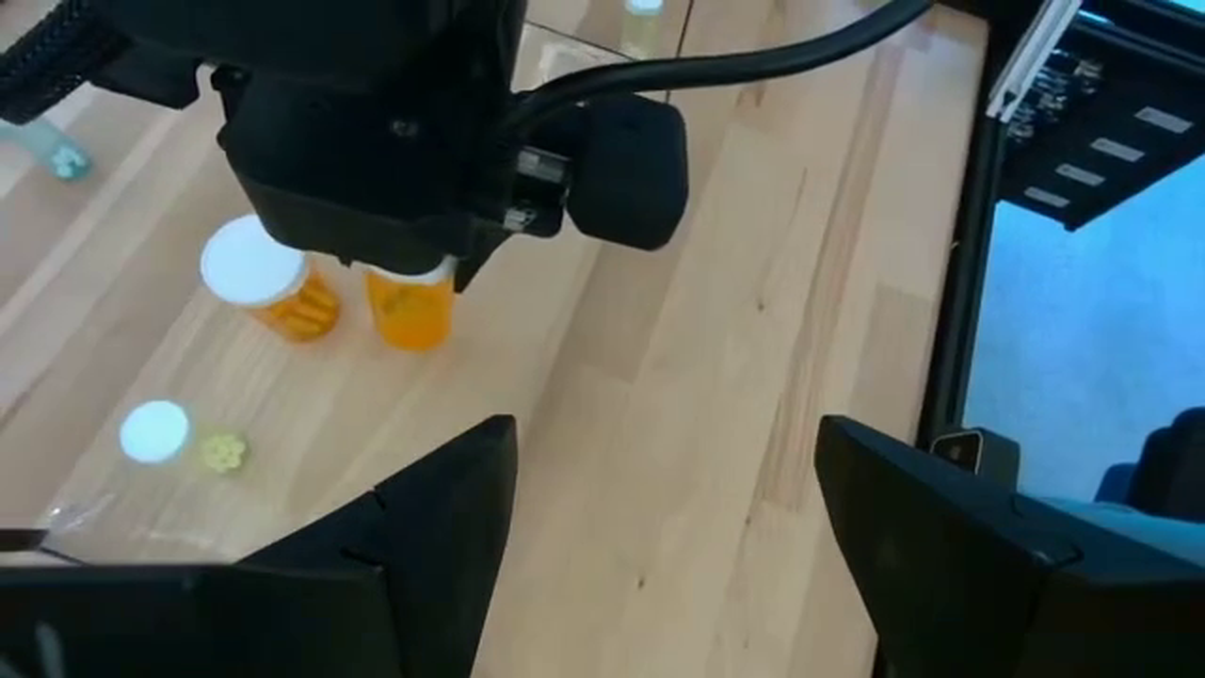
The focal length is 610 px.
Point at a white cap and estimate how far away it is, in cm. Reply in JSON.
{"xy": [253, 270], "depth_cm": 27.9}
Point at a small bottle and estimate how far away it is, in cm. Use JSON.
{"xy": [637, 44], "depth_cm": 44.3}
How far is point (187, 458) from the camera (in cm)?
31.1
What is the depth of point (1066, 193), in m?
0.64
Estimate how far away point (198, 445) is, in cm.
31.3
